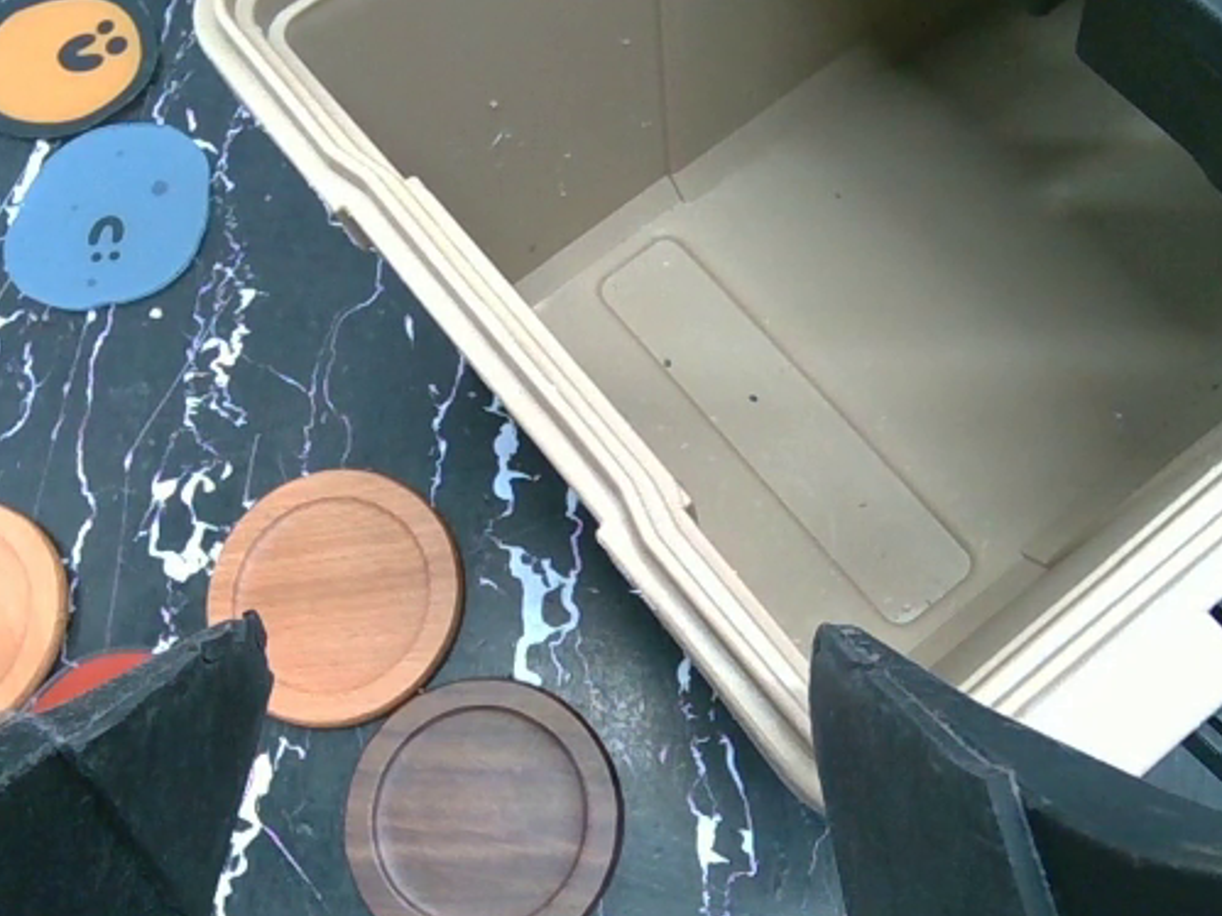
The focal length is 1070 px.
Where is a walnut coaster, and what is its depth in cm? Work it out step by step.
Location: (481, 819)
Edge pixels: (344, 822), (620, 822)
Size in pixels = 620 - 344 = 276 px
True size ~ 8.9 cm
Depth = focal length * true size / size in pixels = 1070 * 8.9 / 276 = 34.5 cm
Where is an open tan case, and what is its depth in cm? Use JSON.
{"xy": [819, 366], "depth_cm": 37.3}
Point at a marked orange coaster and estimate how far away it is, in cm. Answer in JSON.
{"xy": [62, 57], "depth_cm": 45.3}
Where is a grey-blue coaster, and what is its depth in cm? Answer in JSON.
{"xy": [108, 214], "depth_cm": 42.7}
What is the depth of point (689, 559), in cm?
18.4
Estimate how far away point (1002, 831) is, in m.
0.083
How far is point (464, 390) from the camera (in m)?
0.389
